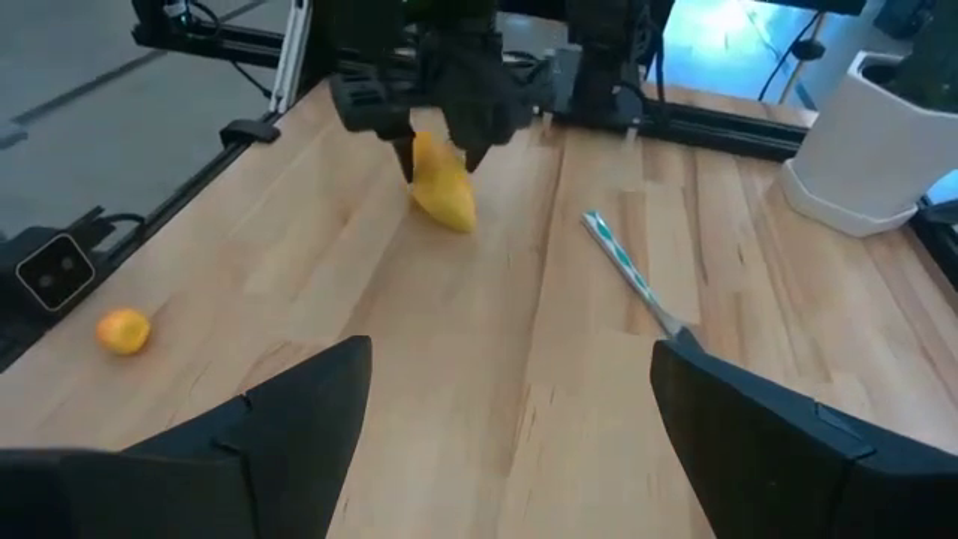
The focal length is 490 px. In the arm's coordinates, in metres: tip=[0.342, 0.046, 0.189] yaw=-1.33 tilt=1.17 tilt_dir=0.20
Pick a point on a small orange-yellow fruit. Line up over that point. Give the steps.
Small orange-yellow fruit: pixel (124, 324)
Where the gripper would land: below the image
Offset right in the image ≈ -0.230 m
Offset up in the image ≈ 0.142 m
Image right, in the arm's axes = (cos(yaw), sin(yaw)) = (cos(-1.33), sin(-1.33)) = (0.238, -0.971)
Image up, in the arm's axes = (-sin(yaw), cos(yaw)) = (0.971, 0.238)
Move = offset right × image right + offset up × image up = -0.230 × (0.238, -0.971) + 0.142 × (0.971, 0.238) = (0.083, 0.257) m
Target = tip + move = (0.342, 0.046) + (0.083, 0.257) = (0.425, 0.303) m
Length of the move = √(0.083² + 0.257²) = 0.270 m
Lined up before moving (within 0.02 m)? 0.270 ≥ 0.02, so no
